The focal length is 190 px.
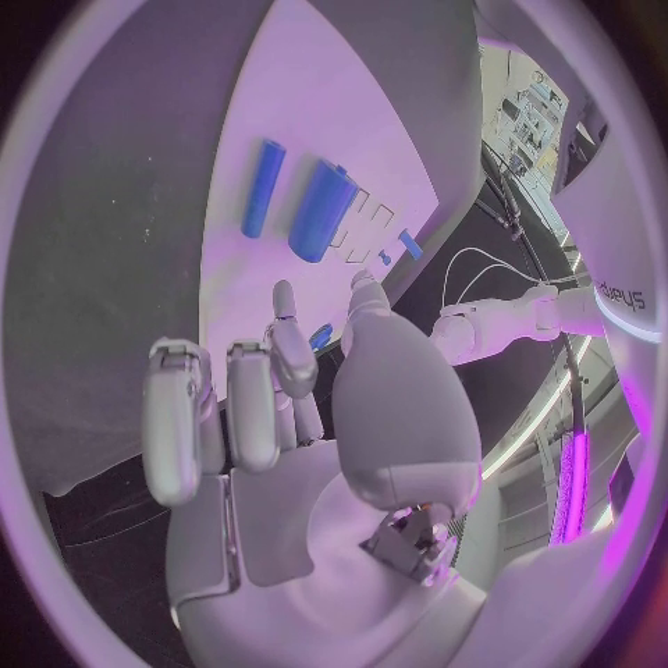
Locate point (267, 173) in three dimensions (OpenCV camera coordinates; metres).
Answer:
(-0.034, -0.073, 0.089)

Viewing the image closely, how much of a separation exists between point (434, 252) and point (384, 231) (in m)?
0.51

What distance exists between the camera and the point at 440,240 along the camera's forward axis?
54.3cm

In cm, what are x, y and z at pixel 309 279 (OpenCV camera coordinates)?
(-2.1, -5.3, 22.2)

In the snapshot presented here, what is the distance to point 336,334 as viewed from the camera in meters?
0.49

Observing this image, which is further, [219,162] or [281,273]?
[281,273]

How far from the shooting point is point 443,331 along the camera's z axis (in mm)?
369

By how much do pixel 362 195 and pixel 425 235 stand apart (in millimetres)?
326

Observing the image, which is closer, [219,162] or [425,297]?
[219,162]

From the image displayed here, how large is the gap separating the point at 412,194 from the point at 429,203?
0.288 feet

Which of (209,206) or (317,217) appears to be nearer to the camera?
(209,206)

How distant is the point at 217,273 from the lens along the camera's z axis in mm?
131

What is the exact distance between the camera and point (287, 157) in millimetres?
101

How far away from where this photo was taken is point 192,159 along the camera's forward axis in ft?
0.22

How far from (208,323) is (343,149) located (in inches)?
6.73

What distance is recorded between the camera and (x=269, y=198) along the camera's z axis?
10.2cm

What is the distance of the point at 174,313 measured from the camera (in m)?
0.13

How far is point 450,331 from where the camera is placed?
0.36m

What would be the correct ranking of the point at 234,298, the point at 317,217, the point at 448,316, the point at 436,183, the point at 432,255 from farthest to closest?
1. the point at 432,255
2. the point at 448,316
3. the point at 436,183
4. the point at 234,298
5. the point at 317,217

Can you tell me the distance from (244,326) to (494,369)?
125.5 centimetres

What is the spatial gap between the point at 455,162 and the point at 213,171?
36.5cm

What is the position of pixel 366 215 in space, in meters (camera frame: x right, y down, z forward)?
(0.040, -0.096, 0.174)

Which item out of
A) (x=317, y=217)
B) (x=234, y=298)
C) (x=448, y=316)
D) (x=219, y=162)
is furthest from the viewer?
(x=448, y=316)
